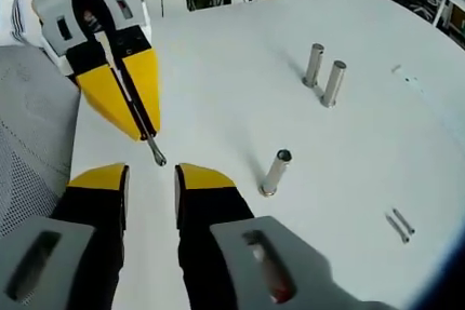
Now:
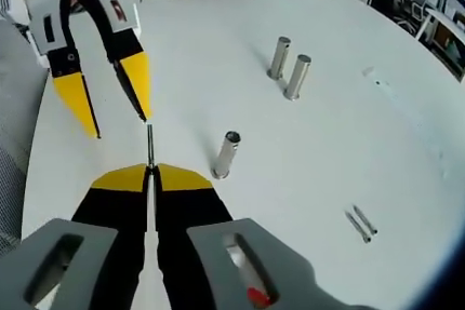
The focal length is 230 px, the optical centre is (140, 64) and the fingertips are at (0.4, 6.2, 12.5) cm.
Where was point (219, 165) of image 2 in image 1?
[267, 183]
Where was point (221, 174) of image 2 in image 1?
[268, 191]
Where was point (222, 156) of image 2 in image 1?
[270, 174]
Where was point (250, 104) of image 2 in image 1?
[290, 115]
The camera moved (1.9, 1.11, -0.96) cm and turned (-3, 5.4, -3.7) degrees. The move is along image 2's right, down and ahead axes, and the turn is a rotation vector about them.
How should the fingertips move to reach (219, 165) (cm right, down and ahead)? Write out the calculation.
In image 1: (267, 183)
Lens distortion: too large to triangulate
Estimated depth ~ 19.2 cm
Right of the camera ~ 7.4 cm
Down from the camera ~ 9.5 cm
Offset = (right, down, depth) - fingertips = (7.4, 9.5, 19.2) - (0.4, 6.2, 12.5) = (7.0, 3.3, 6.7) cm
Between the fingers? no
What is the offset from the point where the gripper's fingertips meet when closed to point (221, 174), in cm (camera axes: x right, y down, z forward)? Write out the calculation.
In image 1: (268, 191)
Lens distortion: too large to triangulate
Estimated depth ~ 19.7 cm
Right of the camera ~ 7.9 cm
Down from the camera ~ 10.8 cm
Offset = (right, down, depth) - fingertips = (7.9, 10.8, 19.7) - (0.4, 6.2, 12.5) = (7.5, 4.6, 7.2) cm
Between the fingers? no
